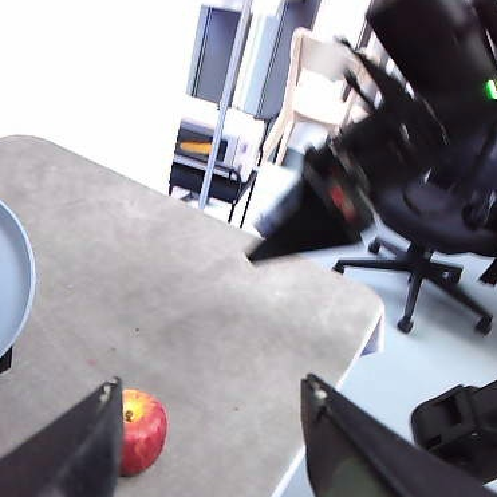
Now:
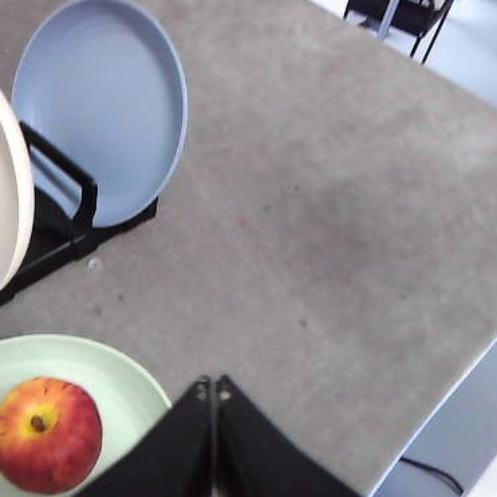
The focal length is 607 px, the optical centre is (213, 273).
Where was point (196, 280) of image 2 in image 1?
[53, 418]
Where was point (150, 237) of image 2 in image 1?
[7, 386]
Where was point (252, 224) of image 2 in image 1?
[101, 363]
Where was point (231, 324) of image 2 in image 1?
hidden
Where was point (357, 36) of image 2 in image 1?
[175, 206]
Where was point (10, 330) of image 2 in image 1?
out of view
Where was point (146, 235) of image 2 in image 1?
[3, 384]
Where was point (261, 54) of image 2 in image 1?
[96, 224]
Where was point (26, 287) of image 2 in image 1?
out of view
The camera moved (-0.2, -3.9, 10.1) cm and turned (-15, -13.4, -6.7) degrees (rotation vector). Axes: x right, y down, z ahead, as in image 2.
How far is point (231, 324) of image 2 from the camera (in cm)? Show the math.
In image 1: hidden, so can't triangulate
Estimated depth ≈ 53.4 cm
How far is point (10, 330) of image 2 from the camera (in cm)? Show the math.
In image 1: out of view, so can't triangulate
Estimated depth ≈ 49.7 cm
